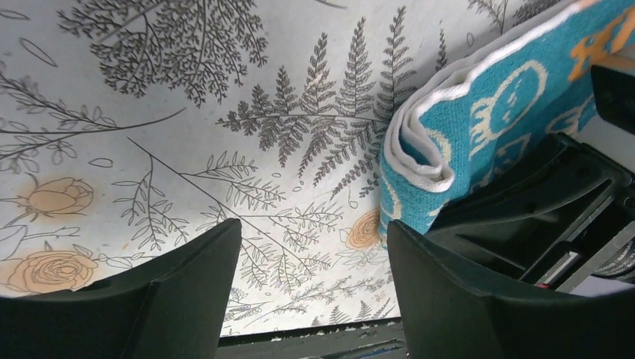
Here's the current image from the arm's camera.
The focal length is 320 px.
Q: Is the cloth near [466, 127] less than 14 cm from the gripper's fingertips? Answer yes or no.
A: Yes
